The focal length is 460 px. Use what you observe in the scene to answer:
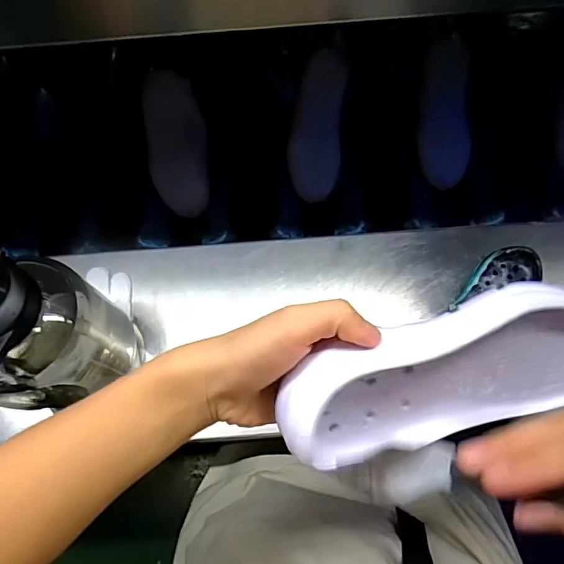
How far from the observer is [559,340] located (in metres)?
0.28

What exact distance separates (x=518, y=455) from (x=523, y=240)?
0.44 m

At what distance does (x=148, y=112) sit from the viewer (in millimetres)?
657

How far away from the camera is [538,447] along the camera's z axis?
185mm

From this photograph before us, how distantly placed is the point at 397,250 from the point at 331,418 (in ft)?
1.19

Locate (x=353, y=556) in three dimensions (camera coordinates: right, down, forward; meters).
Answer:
(0.058, 0.221, 0.368)

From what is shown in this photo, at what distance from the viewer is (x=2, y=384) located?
15.53 inches

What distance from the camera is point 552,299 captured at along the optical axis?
0.859ft

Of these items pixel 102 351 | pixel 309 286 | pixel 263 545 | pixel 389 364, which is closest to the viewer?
pixel 389 364

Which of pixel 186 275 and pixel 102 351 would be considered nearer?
pixel 102 351

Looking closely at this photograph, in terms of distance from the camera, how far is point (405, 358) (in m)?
0.24

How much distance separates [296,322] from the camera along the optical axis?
22.7cm

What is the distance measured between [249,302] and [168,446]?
299mm

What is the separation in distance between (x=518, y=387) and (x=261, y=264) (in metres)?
0.34

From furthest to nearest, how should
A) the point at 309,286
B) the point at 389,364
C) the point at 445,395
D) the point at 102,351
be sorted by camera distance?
the point at 309,286 → the point at 102,351 → the point at 445,395 → the point at 389,364

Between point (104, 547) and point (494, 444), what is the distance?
106.6 centimetres

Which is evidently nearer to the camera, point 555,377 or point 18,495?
point 18,495

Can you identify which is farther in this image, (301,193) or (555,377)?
(301,193)

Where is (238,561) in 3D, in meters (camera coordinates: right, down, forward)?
(-0.038, 0.242, 0.394)

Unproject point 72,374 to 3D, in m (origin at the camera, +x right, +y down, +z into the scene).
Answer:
(-0.203, 0.089, 0.442)

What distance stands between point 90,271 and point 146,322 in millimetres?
97

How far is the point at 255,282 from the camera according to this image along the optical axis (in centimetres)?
56.1

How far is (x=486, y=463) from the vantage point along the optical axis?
19.4 cm
